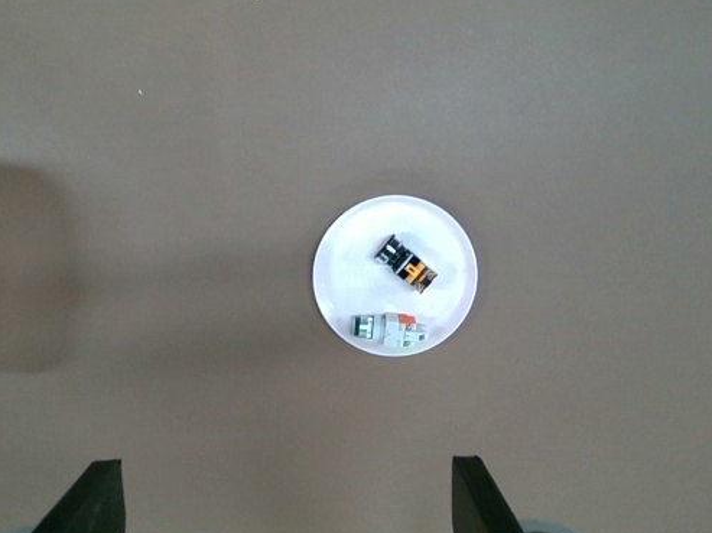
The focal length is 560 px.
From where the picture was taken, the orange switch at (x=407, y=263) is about 61.8cm away.
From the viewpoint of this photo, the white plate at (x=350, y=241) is 64.6cm away.
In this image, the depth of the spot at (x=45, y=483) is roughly 70.3cm.
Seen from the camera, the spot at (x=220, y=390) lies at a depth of 68.1cm.
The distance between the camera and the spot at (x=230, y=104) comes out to 62.5cm.
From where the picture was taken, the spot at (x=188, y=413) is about 68.6cm away.
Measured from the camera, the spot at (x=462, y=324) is 66.8cm away.
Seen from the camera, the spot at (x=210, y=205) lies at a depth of 64.4cm.
